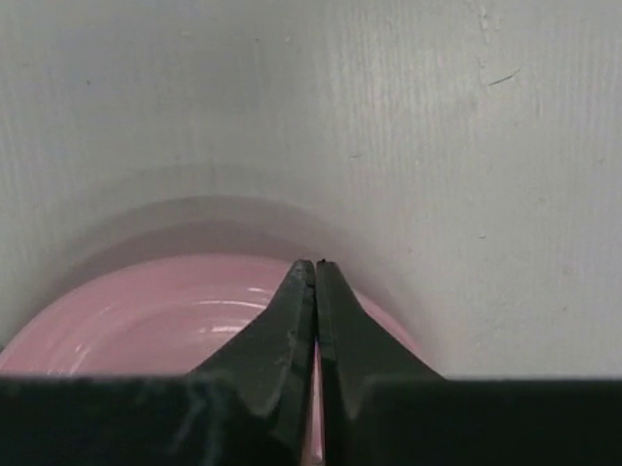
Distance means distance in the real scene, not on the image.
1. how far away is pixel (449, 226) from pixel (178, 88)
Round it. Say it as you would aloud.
Twelve centimetres.
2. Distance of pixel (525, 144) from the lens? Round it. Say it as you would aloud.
Twenty-four centimetres.
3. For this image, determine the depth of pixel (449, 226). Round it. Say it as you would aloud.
Twenty-five centimetres.
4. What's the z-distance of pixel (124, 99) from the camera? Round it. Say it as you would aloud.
Twenty-two centimetres.
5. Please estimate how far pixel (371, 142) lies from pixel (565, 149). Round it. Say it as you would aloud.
Eight centimetres.
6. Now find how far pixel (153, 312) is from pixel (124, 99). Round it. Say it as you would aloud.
Nine centimetres.
